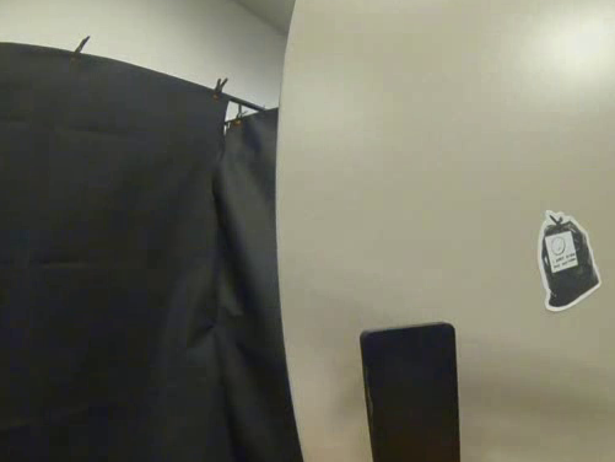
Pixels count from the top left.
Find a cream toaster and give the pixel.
This image doesn't seem to have a cream toaster in it.
